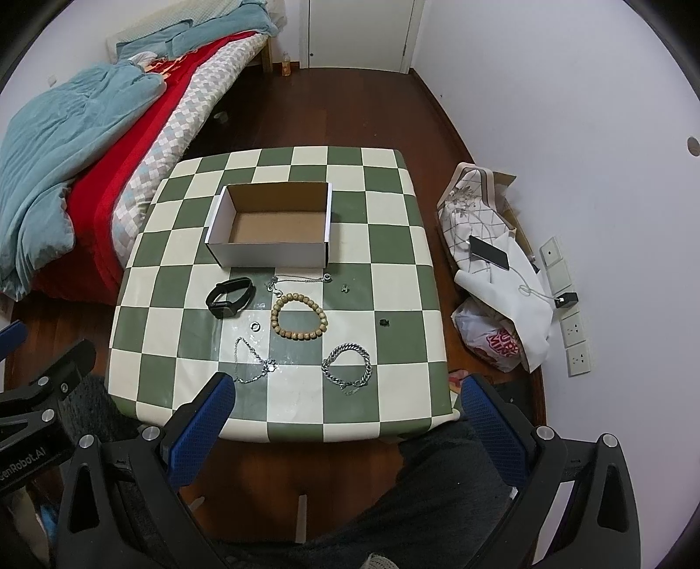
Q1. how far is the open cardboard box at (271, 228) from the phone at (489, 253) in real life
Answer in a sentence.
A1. I get 25.4 inches.

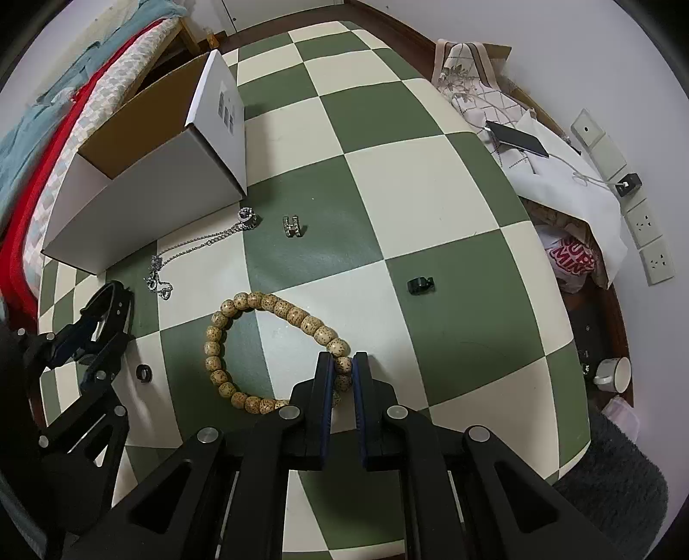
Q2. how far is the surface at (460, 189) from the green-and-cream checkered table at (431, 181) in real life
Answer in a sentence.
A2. I get 0.8 inches.

